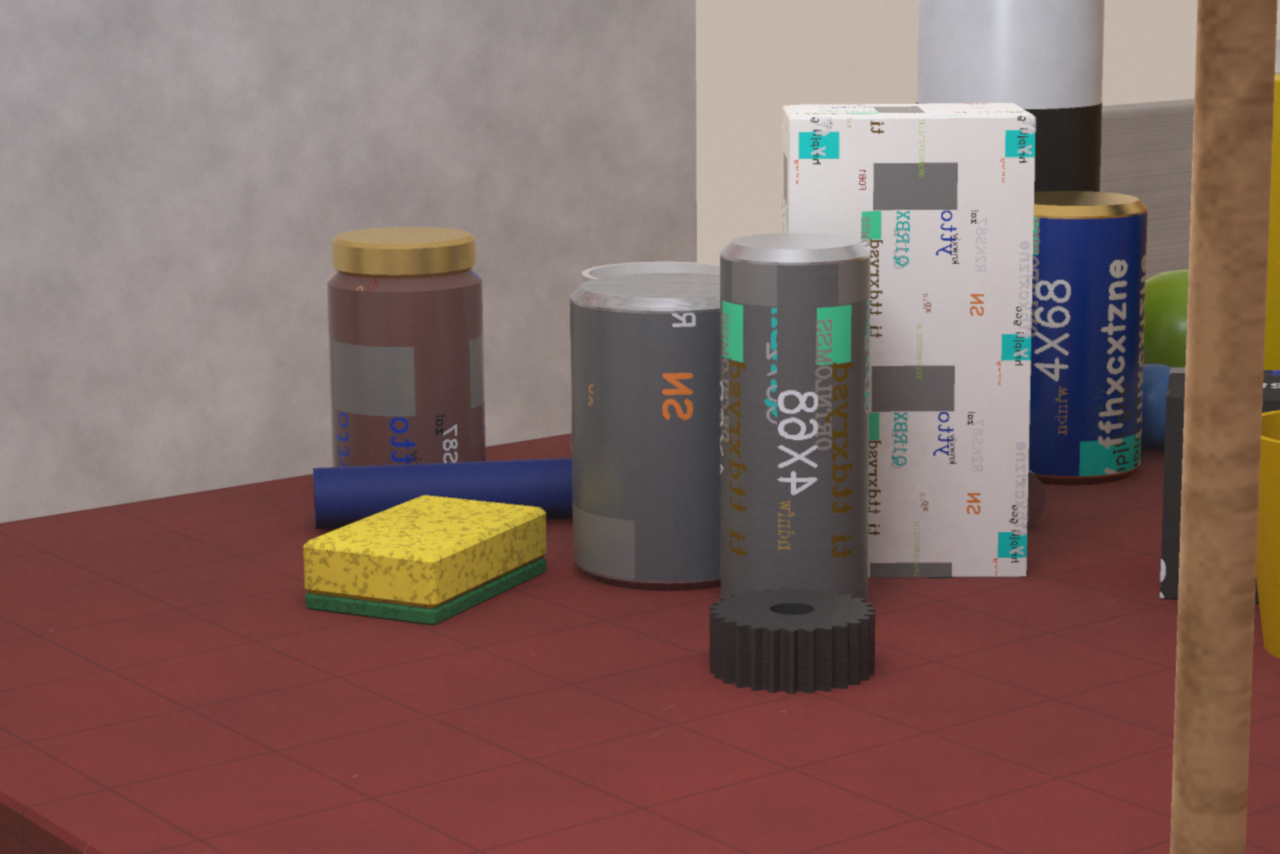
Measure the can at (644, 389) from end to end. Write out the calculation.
Real size: about 12.0 cm
Endpoints: (644, 274), (646, 589)
Apparent size = sqrt((646 - 644)^2 + (589 - 274)^2) = 315 px
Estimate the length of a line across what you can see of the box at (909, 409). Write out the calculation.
Real size: about 17.7 cm
Endpoints: (909, 104), (909, 577)
Apparent size = 577 - 104 = 473 px
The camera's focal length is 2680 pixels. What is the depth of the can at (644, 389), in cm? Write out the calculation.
Depth = focal length * real size / apparent size = 2680 * 12.0 / 315 = 102.1 cm
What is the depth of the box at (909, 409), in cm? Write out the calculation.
Depth = focal length * real size / apparent size = 2680 * 17.7 / 473 = 100.3 cm
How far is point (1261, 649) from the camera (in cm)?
91.6
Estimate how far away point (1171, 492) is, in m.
0.972
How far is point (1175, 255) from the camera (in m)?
3.156
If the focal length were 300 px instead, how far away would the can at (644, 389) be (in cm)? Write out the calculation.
Depth = focal length * real size / apparent size = 300 * 12.0 / 315 = 11.4 cm
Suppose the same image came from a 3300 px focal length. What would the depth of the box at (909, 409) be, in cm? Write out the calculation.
Depth = focal length * real size / apparent size = 3300 * 17.7 / 473 = 123.5 cm
